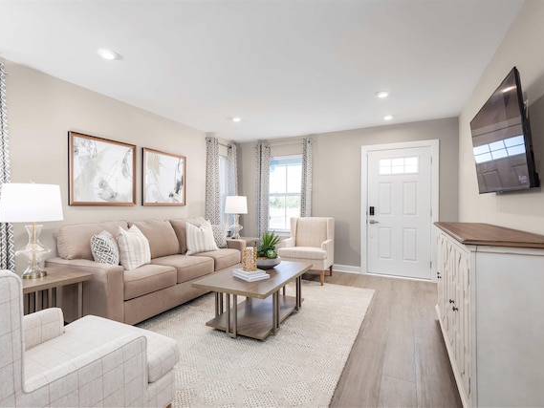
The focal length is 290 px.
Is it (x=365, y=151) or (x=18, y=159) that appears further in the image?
(x=365, y=151)

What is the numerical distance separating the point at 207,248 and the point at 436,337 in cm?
271

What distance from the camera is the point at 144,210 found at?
383 centimetres

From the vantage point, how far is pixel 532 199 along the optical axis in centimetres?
172

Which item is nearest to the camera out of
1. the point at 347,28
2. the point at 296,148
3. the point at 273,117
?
the point at 347,28

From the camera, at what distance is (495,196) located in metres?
2.36

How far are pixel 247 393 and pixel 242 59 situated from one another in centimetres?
250

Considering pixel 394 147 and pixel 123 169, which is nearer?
pixel 123 169

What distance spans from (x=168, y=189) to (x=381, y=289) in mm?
3292

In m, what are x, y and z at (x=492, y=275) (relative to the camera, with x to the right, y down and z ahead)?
(0.98, 0.32, 1.30)

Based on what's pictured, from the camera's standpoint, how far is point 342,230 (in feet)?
16.0

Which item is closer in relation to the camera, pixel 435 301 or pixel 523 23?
pixel 523 23

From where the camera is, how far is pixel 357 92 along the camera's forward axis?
127 inches

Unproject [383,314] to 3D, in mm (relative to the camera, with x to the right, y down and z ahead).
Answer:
(1148, 1140, 2978)

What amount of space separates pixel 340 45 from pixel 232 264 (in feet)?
9.36

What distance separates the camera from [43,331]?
138 cm

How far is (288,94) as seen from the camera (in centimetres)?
327

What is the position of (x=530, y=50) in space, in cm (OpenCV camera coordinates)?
(156, -93, 177)

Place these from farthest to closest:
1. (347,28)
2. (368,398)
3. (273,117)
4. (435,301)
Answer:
1. (273,117)
2. (435,301)
3. (347,28)
4. (368,398)

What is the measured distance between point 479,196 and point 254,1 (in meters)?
2.69

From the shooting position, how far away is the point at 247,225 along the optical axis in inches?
225

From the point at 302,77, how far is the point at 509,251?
7.46 ft

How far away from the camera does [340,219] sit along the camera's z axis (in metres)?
4.90
